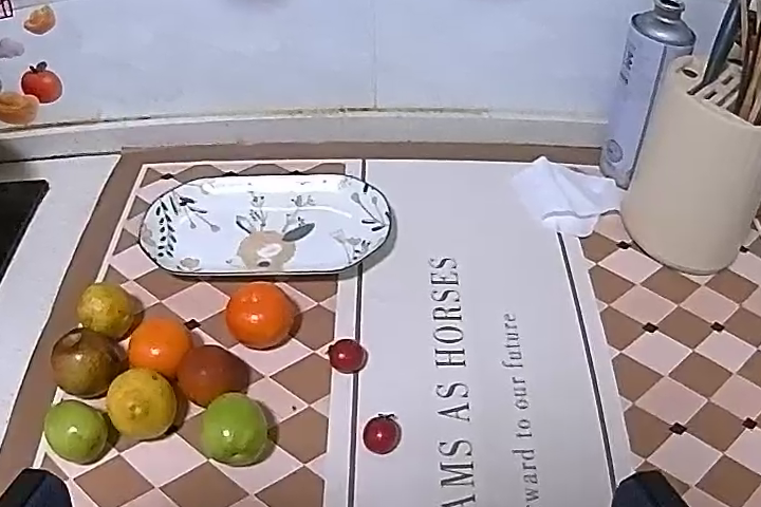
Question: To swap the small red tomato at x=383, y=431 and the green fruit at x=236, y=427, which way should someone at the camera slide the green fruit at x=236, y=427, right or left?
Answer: right

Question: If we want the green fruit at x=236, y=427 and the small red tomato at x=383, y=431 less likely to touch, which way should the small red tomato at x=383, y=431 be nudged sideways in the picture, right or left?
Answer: right

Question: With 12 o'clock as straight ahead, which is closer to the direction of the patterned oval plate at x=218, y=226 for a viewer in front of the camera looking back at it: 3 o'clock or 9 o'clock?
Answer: 3 o'clock

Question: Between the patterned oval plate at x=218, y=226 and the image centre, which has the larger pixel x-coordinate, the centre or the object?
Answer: the centre

